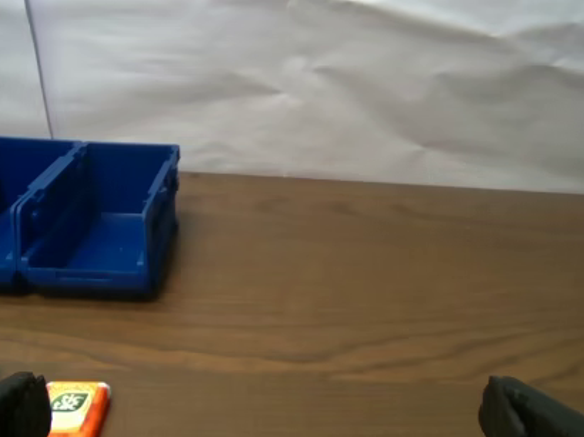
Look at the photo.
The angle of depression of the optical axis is 28°.
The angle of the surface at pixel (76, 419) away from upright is 89°.
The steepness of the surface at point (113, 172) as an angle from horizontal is 90°.
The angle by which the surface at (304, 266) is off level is 0°.
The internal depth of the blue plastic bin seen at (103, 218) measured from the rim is 8.0 centimetres.
